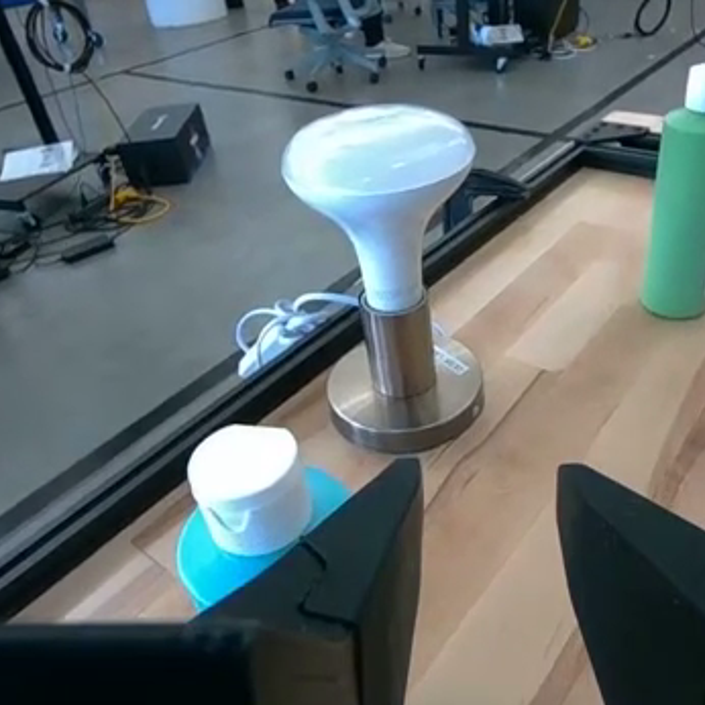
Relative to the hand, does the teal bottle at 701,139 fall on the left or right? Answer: Pretty sure it's right.
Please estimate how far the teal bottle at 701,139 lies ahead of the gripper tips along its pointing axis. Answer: It's 0.32 meters.
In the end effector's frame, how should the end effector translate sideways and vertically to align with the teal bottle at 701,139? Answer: Shift 0.15 meters to the right and 0.05 meters up.
